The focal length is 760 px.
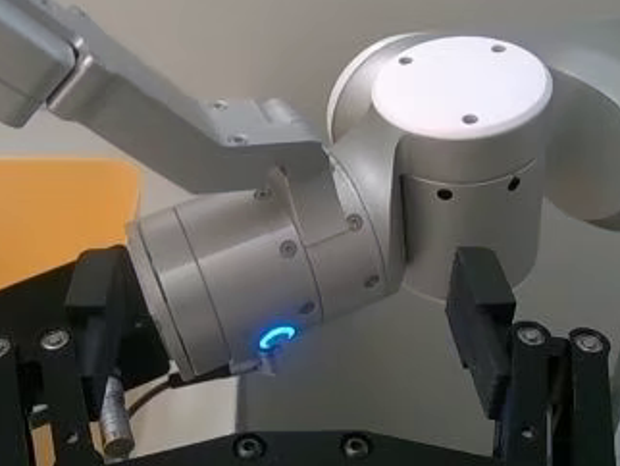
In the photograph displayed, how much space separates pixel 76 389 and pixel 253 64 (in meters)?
0.65

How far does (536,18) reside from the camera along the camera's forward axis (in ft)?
2.51

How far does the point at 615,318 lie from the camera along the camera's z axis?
1005mm

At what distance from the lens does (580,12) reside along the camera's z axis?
76.6 cm

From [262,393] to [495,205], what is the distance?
2.627 ft

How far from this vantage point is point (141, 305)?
9.07 inches

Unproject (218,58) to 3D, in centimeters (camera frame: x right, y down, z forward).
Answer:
(-9.3, -17.7, 75.7)

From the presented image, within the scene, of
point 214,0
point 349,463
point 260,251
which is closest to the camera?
point 349,463

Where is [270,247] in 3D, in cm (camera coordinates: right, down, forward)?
(-1.2, 0.4, 22.8)

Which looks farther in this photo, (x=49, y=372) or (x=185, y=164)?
(x=185, y=164)

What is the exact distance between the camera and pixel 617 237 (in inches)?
36.80

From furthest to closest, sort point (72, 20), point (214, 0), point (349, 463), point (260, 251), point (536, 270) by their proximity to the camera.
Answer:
point (536, 270)
point (214, 0)
point (260, 251)
point (72, 20)
point (349, 463)

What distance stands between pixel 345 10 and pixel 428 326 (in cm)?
41.3

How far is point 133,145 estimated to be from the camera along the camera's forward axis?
0.618 ft

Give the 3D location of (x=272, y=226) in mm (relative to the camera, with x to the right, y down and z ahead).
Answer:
(-12, -2, 229)

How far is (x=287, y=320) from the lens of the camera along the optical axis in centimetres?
23.7

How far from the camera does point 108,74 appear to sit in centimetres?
17.0

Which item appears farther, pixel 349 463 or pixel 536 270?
pixel 536 270

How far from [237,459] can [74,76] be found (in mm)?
94

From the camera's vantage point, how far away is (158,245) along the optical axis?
22.9 centimetres

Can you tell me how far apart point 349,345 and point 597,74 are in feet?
2.30

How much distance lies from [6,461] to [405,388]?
90.9 cm

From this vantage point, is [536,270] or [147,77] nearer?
[147,77]
